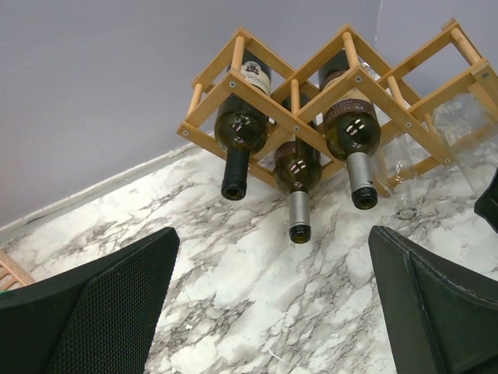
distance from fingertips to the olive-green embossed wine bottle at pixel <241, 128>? The olive-green embossed wine bottle at pixel <241, 128> is 31.3 centimeters away.
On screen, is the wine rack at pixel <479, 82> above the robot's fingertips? Yes.
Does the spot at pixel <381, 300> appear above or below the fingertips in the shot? The spot at pixel <381, 300> appears below the fingertips in the shot.
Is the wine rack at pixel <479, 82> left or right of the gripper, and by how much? Probably 24.1 centimeters to the right.
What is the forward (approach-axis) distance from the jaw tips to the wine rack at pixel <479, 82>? Something like 27.9 centimeters.
